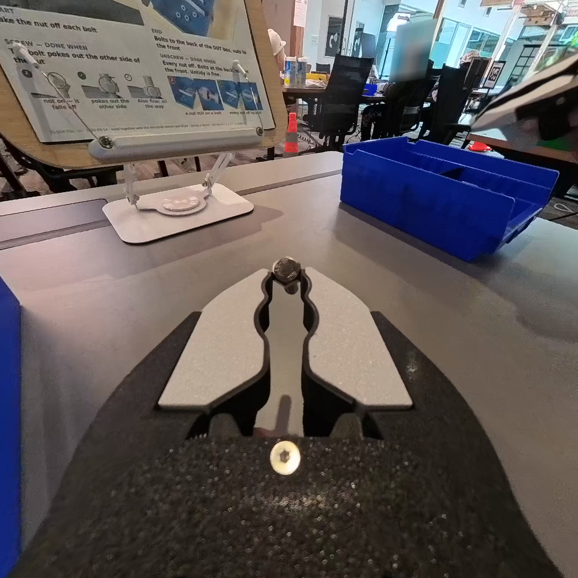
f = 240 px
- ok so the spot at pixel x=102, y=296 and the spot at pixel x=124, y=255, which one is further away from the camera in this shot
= spot at pixel x=124, y=255
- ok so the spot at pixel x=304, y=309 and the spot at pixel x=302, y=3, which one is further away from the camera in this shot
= spot at pixel x=302, y=3
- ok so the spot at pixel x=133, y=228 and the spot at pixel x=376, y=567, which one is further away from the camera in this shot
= spot at pixel x=133, y=228
